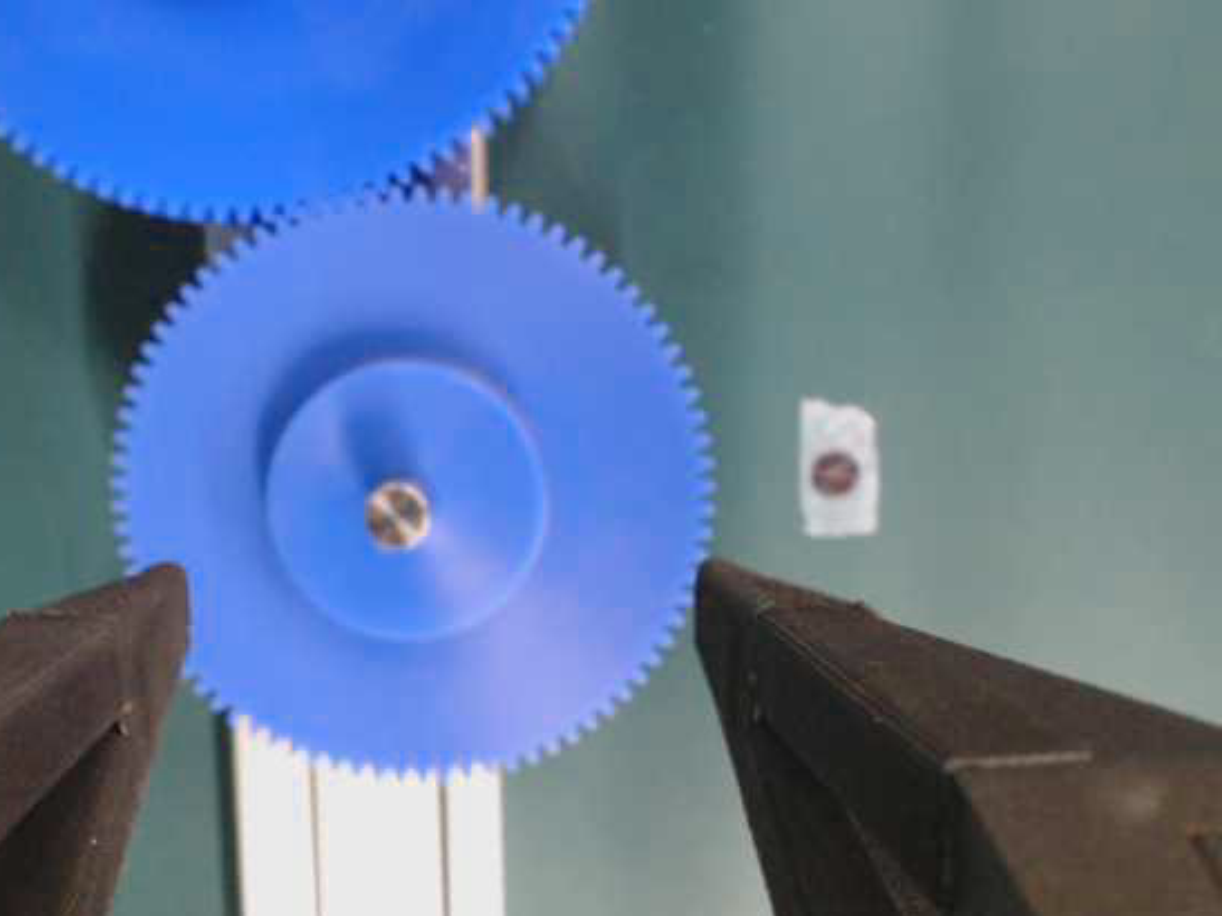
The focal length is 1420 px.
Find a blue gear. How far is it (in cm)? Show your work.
Position in the image: (445, 347)
Endpoints: (117, 484), (711, 484)
Apparent size = 711 - 117 = 594 px
True size ≈ 12.3 cm
Depth = focal length × true size / apparent size = 1420 × 12.3 / 594 = 29.4 cm
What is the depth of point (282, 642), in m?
0.297
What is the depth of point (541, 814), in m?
0.358
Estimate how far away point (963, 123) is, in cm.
32.7
